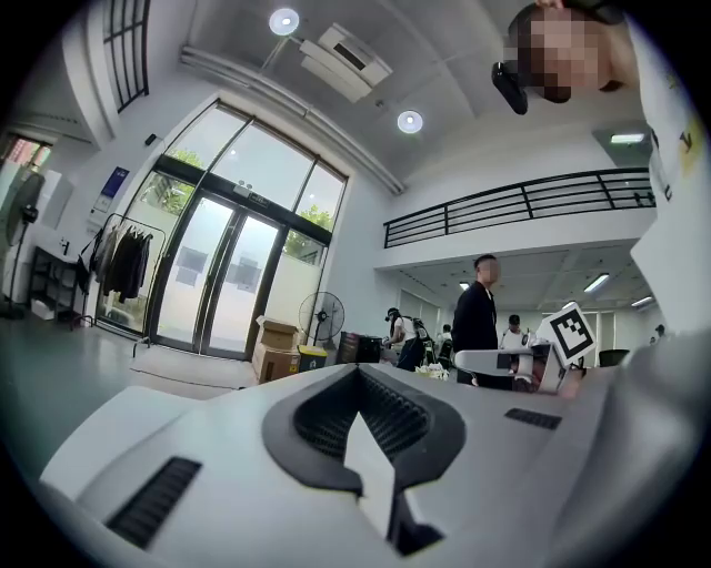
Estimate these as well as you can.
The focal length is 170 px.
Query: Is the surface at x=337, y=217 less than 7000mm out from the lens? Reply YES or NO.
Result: YES
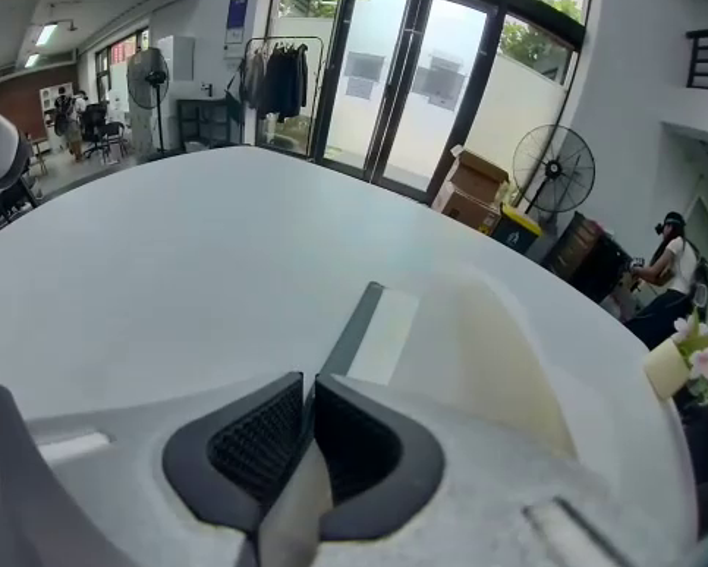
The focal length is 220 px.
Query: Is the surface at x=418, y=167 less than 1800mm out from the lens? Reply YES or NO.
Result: NO
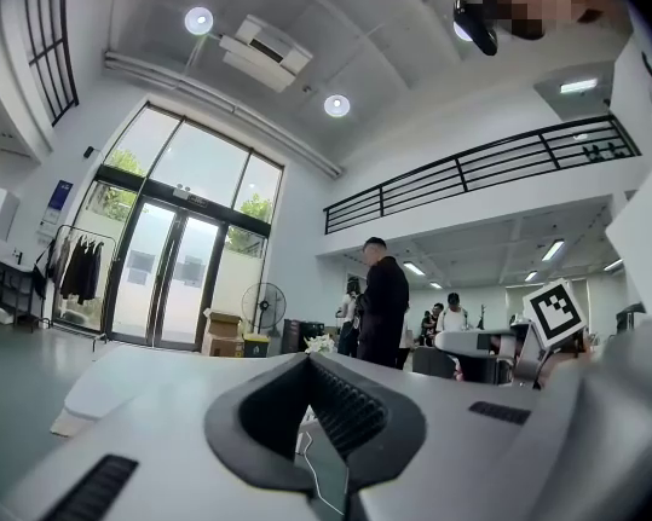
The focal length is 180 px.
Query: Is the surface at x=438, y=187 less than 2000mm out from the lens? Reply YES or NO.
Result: NO
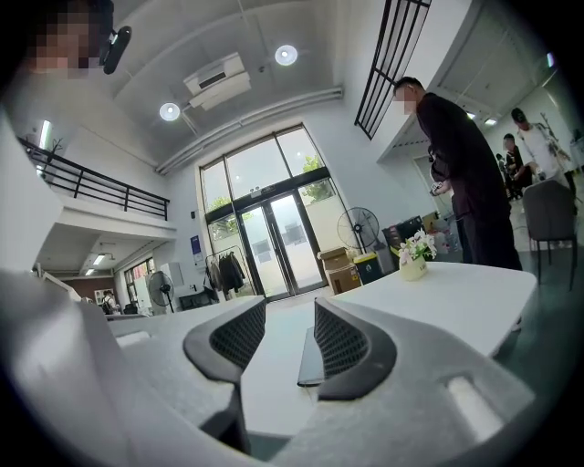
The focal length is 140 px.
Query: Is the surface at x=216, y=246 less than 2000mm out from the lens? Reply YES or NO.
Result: NO
